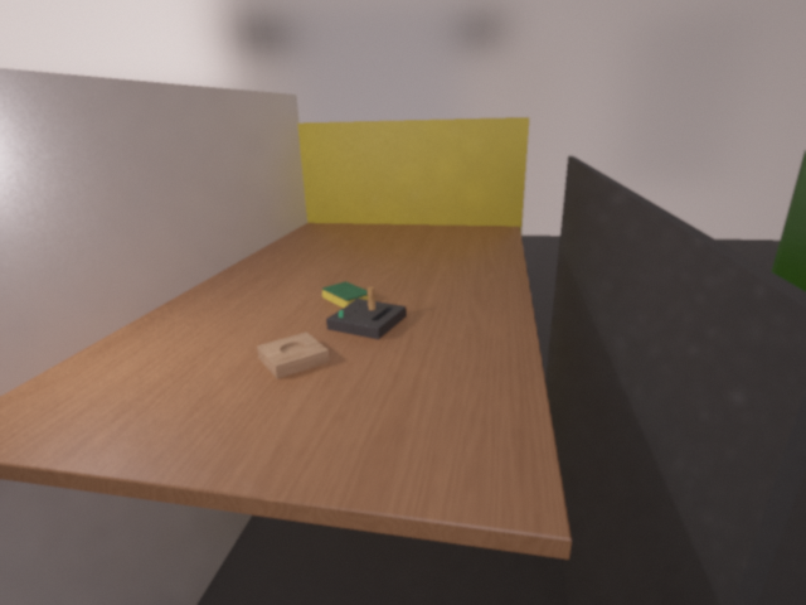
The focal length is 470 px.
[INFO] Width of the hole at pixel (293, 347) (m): 0.048
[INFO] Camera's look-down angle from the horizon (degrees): 22
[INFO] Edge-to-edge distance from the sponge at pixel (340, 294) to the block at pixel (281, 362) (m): 0.179
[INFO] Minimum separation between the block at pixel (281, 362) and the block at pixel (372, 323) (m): 0.069
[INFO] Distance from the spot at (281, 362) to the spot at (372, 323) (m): 0.213
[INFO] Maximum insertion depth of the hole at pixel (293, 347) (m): 0.008
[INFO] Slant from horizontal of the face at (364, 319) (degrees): 2
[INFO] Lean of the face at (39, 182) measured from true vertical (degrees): 0
